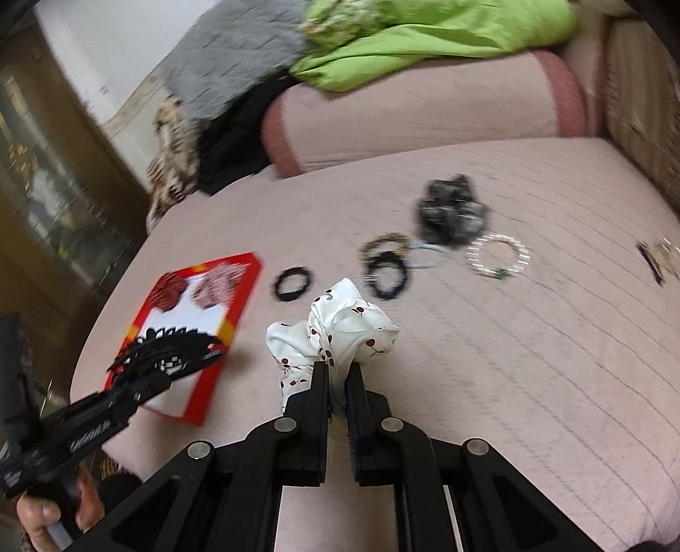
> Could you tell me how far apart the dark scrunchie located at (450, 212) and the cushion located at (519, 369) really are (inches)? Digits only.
7.2
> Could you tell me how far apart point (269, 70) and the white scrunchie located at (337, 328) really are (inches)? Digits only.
31.6
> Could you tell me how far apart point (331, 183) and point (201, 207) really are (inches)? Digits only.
16.8
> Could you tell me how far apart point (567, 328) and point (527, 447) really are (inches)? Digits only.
4.6
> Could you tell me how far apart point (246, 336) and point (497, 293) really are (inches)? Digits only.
11.7
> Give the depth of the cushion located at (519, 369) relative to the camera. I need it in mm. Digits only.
192
